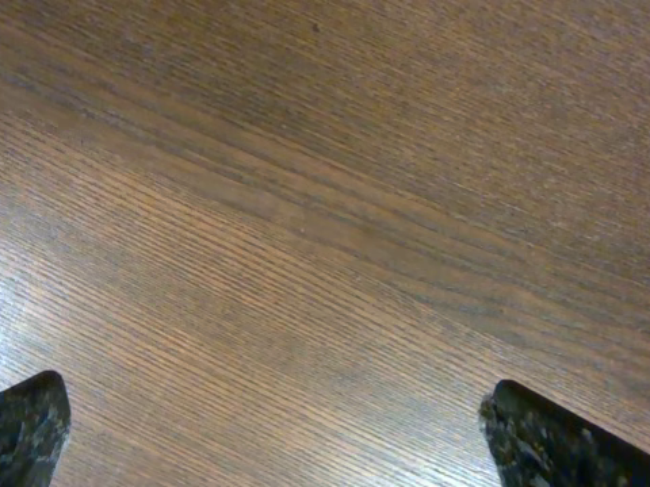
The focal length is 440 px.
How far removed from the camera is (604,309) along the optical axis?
17.8 cm

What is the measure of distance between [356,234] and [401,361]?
2.06 inches

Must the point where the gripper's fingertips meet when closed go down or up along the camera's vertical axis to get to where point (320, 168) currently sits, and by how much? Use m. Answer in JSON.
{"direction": "up", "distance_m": 0.063}

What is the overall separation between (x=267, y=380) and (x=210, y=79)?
0.119 meters

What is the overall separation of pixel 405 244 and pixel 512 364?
63 mm

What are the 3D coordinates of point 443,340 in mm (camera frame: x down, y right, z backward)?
(37, 45, -174)

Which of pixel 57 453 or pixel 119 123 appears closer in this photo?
pixel 57 453

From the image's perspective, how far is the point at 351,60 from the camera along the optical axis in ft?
0.552

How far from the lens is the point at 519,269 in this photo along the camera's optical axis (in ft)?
0.574

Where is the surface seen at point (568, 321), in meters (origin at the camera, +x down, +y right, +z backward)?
(0.030, 0.093, -0.177)

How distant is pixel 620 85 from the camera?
6.89 inches

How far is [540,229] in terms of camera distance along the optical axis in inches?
6.89

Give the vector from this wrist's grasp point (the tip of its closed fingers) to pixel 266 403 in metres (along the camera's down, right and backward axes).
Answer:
(0.029, -0.014, -0.076)

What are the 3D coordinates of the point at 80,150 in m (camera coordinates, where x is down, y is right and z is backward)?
(-0.036, -0.095, -0.163)

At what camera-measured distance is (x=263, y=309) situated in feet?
0.555

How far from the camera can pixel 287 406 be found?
0.171m

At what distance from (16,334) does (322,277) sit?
12.3 centimetres

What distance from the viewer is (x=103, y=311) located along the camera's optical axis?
0.542ft

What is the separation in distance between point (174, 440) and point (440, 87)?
172 mm

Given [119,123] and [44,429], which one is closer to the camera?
[44,429]

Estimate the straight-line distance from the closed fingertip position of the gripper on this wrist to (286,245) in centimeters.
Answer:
8.1

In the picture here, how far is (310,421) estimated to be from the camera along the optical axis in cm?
17.2

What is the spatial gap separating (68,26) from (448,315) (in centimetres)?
18.5

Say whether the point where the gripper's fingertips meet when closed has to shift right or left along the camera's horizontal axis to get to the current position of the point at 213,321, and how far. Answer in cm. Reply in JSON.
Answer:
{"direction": "left", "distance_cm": 3.4}
